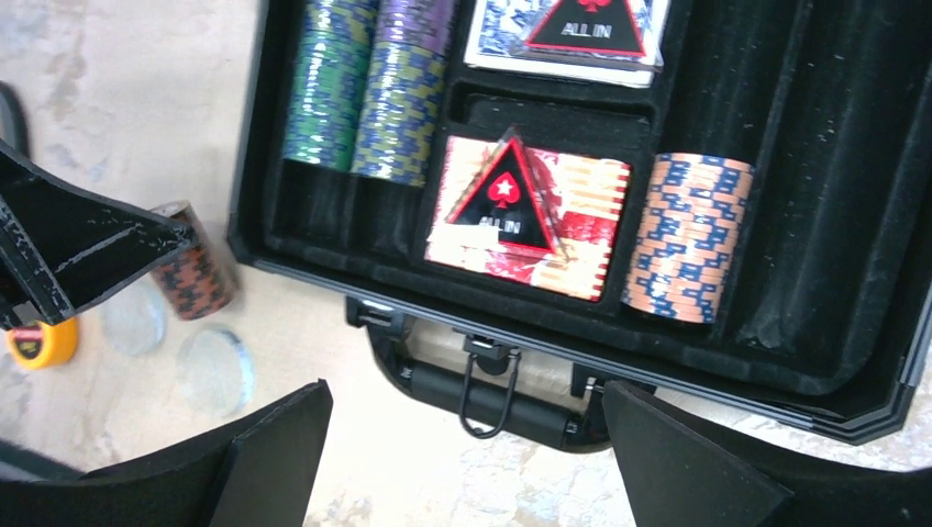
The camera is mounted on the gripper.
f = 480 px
> How far am I from the red-and-black triangular marker at <502, 205>, measured at the fingertips?
Approx. 108 mm.
